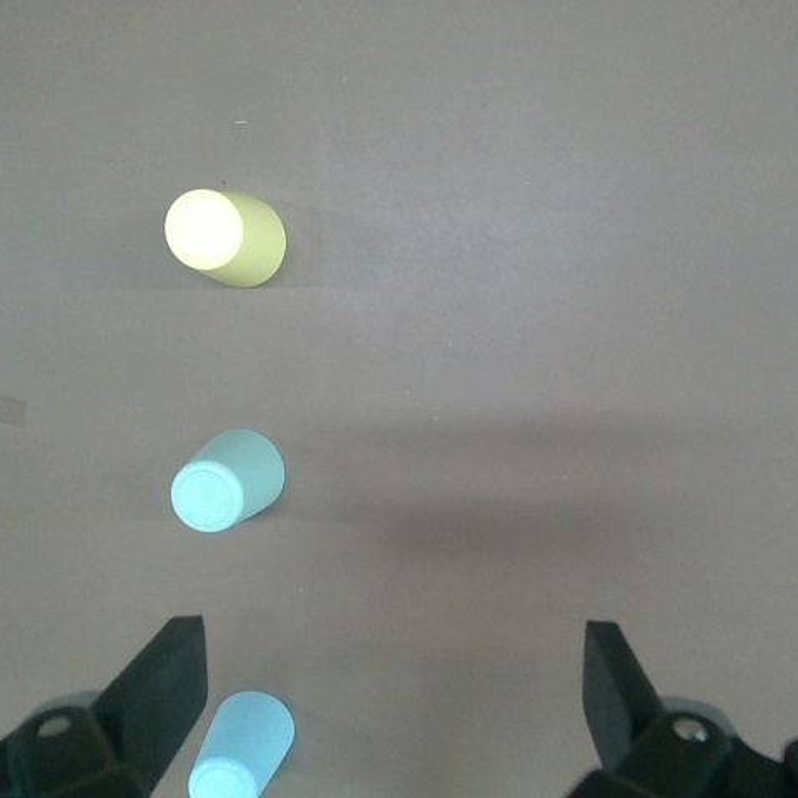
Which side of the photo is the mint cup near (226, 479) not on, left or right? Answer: right
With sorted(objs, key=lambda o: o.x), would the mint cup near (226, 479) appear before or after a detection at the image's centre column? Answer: before
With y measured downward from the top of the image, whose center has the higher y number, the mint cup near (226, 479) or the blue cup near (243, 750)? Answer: the blue cup
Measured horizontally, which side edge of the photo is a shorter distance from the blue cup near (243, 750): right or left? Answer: left
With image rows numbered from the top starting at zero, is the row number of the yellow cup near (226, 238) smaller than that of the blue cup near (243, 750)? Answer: yes
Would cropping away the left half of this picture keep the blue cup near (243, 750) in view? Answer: no
